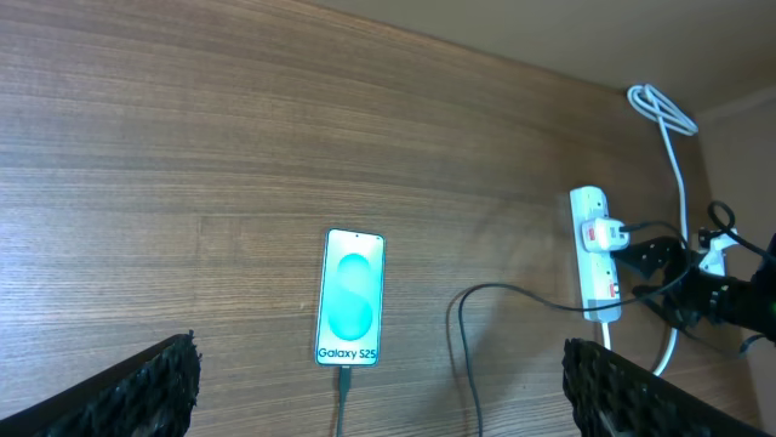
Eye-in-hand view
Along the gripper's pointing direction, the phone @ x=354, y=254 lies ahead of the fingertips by 31.4 cm.
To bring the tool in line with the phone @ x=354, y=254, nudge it left.
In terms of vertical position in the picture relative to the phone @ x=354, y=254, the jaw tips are further down.
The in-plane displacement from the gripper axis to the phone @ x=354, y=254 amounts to 3.9 cm left and 16.0 cm down.
